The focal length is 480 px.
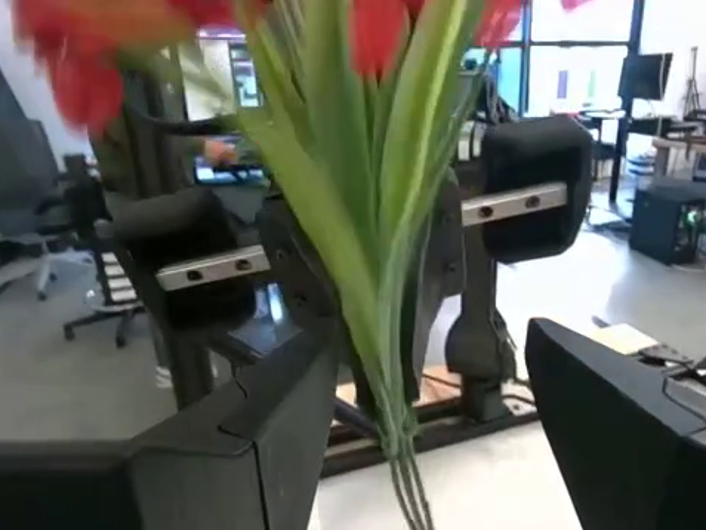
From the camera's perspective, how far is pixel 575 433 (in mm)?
82

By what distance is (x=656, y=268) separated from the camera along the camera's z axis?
3.23 m

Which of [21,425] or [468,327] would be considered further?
[21,425]

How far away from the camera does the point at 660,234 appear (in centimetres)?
319.5

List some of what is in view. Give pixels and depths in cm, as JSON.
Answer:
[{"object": "stems", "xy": [400, 441], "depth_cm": 13.8}]

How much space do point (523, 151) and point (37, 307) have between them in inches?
146.75

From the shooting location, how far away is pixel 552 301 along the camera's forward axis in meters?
2.86

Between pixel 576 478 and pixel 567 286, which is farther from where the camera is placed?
pixel 567 286

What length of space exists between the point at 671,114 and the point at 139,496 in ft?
14.93

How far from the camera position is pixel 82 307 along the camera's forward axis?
3.20 meters

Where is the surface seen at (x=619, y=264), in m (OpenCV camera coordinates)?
(1.971, -0.006, 3.338)

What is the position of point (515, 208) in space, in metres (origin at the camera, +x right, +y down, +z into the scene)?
(0.067, -0.023, 0.189)

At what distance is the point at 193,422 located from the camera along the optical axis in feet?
0.21

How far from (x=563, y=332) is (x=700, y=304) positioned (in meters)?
3.31

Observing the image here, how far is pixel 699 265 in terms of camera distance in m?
3.14

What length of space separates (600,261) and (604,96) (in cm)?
193.0

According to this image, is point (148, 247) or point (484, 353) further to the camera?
point (484, 353)

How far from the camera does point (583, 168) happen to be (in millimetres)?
180
